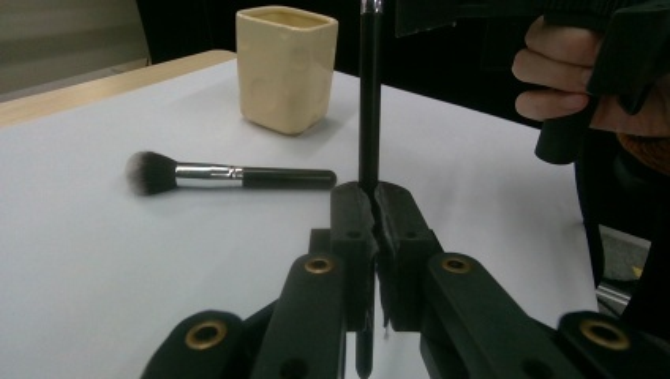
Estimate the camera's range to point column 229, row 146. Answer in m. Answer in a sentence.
It's roughly 0.336m from the lens.
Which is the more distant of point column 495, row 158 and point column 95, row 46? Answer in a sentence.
Point column 95, row 46 is further.
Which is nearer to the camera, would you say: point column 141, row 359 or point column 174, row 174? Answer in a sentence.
Point column 141, row 359 is closest.
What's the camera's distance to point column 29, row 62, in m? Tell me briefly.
Depth: 1.244m.
